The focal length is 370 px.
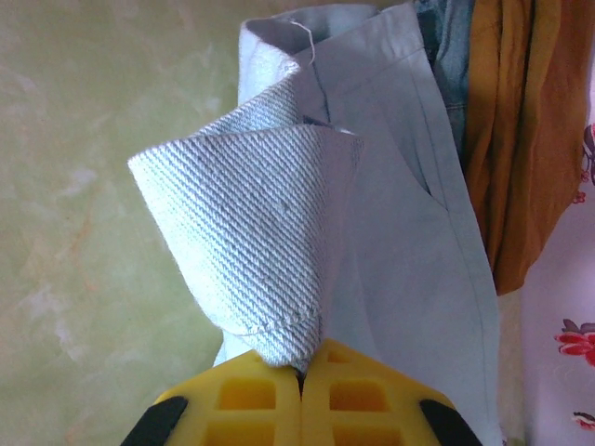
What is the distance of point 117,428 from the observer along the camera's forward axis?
0.195m

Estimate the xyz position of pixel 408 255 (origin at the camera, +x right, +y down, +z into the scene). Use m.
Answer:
(0.097, 0.029, 0.319)

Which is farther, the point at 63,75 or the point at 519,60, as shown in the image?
the point at 519,60

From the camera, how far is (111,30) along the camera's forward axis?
0.590 feet

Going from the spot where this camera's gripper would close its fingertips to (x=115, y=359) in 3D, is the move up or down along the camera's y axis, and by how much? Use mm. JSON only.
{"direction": "down", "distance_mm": 43}

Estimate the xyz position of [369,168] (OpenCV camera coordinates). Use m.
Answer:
(0.057, -0.043, 0.291)

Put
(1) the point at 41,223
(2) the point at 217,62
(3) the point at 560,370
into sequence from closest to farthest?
1. (1) the point at 41,223
2. (2) the point at 217,62
3. (3) the point at 560,370

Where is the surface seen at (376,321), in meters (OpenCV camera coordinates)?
(0.065, 0.083, 0.303)

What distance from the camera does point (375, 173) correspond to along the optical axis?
294 millimetres

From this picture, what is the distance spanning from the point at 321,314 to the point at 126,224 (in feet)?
0.490

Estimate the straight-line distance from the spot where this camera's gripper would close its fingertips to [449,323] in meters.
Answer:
0.297

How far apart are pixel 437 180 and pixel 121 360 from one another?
10.90 inches

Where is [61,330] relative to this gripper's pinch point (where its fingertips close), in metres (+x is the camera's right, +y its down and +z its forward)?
(-0.115, 0.022, 0.080)

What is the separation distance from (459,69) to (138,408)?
14.28 inches

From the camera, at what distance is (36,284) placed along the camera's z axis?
16.7cm

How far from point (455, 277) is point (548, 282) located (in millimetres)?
368

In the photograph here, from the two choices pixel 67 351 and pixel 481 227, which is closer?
pixel 67 351

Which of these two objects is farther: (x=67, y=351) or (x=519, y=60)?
(x=519, y=60)

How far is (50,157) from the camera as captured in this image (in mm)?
167

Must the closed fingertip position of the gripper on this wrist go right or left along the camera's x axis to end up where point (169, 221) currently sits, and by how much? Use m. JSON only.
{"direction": "left", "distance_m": 0.027}

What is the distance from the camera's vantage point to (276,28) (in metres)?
0.232

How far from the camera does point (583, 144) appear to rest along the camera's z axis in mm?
496

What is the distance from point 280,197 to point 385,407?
46 mm

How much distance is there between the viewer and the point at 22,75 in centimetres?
15.9

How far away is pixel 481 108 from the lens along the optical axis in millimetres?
326

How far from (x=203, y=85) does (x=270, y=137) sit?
158 millimetres

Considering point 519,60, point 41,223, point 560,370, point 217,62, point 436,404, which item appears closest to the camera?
point 436,404
